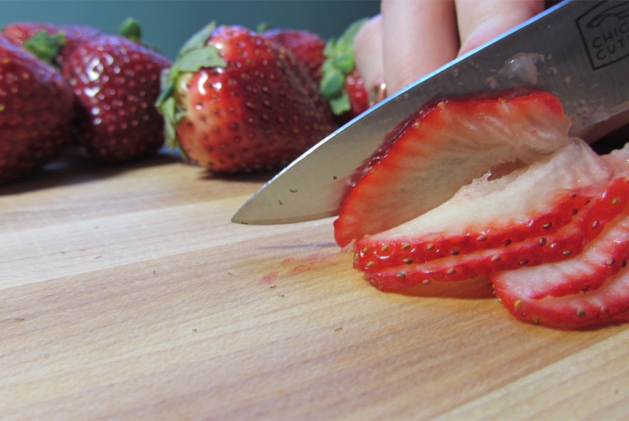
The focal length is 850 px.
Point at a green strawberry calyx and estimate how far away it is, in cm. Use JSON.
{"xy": [180, 70], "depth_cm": 18.6}
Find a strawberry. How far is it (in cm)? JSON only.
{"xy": [449, 156], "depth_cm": 13.1}
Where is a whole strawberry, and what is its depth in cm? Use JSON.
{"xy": [241, 102], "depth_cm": 18.3}
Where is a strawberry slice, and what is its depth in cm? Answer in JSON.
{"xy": [491, 220], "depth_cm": 12.4}
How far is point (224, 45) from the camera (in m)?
0.19
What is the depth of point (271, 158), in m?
0.20
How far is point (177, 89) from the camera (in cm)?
18.7
